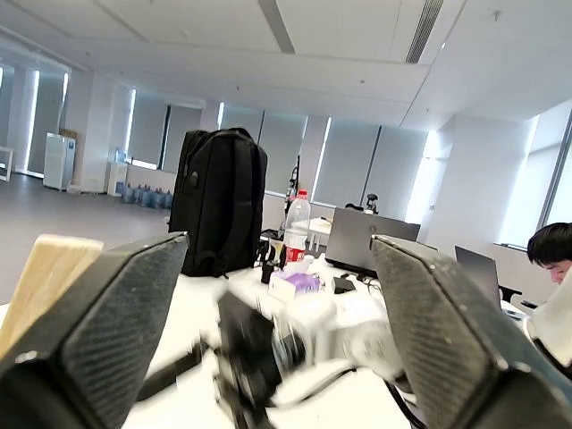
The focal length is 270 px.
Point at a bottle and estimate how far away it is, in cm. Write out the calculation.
Location: (297, 227)
Edges: (285, 225), (308, 227)
Span in pixels = sqrt((308 - 285)^2 + (227 - 225)^2) = 23 px
Physical span: about 7.8 cm
Depth = focal length * physical span / span in pixels = 270 * 7.8 / 23 = 91.6 cm
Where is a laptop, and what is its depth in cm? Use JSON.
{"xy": [349, 252], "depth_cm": 119.3}
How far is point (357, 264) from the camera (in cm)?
118.8
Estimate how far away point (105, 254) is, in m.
0.069
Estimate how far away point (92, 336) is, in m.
0.053
